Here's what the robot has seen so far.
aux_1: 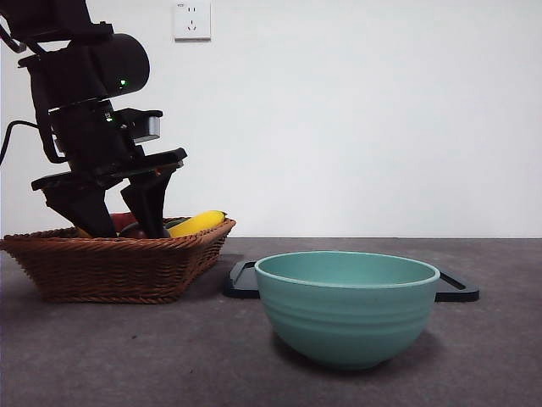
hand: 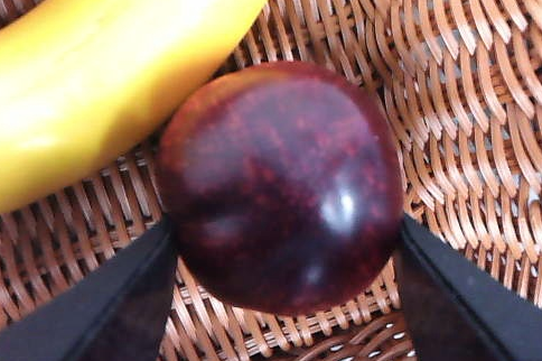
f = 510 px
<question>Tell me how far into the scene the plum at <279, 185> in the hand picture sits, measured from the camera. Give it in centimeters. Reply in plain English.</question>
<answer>About 10.0 cm.</answer>
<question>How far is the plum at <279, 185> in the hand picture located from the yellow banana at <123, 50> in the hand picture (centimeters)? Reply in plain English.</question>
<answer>About 4.7 cm.</answer>
